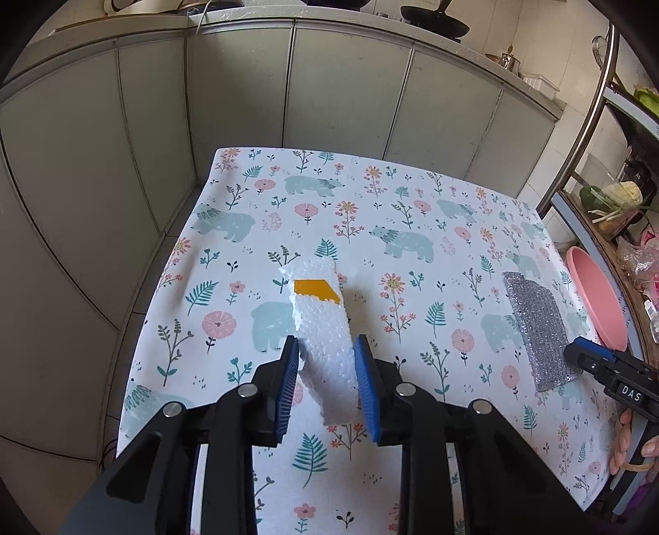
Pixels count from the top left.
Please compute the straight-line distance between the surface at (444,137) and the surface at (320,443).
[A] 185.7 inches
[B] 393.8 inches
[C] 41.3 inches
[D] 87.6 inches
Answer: [C]
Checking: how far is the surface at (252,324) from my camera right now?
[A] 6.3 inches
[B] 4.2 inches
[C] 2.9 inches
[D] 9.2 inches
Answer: [A]
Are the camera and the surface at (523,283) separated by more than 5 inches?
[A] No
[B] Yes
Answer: [B]
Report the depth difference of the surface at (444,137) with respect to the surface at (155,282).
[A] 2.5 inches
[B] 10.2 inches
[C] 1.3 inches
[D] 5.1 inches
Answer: [D]
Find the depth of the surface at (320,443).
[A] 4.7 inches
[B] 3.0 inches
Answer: [A]
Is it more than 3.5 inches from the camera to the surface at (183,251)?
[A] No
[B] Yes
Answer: [B]
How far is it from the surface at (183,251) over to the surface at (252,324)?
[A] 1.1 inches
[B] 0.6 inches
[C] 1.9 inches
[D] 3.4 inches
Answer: [D]
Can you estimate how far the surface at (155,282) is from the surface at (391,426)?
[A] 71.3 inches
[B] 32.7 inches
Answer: [B]
